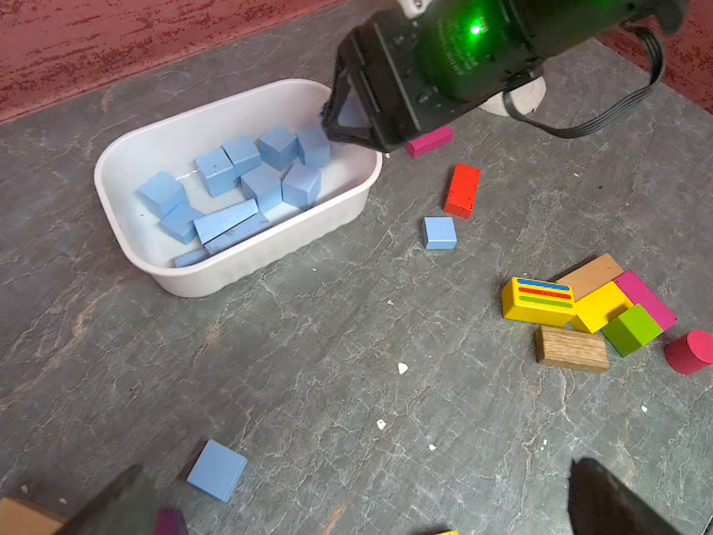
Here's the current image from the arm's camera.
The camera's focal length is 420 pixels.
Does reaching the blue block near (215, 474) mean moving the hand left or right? left
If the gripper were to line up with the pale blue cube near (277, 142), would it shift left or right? left
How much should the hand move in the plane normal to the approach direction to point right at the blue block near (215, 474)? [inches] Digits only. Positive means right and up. -4.1, -7.2
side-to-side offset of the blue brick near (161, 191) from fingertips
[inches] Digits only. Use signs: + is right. -7.6
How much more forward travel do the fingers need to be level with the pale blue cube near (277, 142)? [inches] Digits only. 15.3
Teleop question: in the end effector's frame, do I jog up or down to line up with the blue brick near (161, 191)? down
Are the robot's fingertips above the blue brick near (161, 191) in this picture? no
